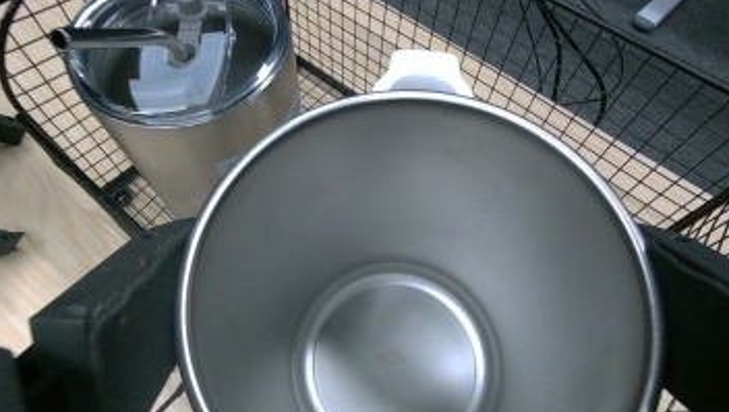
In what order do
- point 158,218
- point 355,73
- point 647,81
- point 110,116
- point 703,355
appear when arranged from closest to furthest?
point 703,355 → point 110,116 → point 158,218 → point 355,73 → point 647,81

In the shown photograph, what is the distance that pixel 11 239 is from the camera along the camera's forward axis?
0.973 feet

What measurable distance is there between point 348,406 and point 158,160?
12.7cm

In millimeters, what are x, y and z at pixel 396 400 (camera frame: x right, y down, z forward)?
(8, 47, 109)

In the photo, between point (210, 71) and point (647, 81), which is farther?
point (647, 81)

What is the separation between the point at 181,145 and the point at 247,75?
37 mm

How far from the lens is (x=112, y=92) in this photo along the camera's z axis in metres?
0.164

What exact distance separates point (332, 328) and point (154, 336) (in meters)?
0.056

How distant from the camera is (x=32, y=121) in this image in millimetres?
248

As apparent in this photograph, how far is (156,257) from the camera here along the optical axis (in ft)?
0.238

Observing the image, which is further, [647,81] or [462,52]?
[647,81]

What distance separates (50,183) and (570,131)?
0.423 m

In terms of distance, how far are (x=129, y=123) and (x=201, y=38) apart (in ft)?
0.160

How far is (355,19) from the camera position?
0.436 meters

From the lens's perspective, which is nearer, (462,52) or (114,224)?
(114,224)

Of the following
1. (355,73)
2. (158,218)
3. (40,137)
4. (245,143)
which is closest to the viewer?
(245,143)

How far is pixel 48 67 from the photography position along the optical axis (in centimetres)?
39.2

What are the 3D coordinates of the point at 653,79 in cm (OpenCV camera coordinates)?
(87.1, -38.1, 135.1)

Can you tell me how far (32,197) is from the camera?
0.332 m

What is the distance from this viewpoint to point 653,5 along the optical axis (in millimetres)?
1415

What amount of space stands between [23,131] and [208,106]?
0.917 feet

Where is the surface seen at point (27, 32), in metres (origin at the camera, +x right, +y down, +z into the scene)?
(-0.310, -0.160, 0.412)

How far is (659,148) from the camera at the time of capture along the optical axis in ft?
3.869
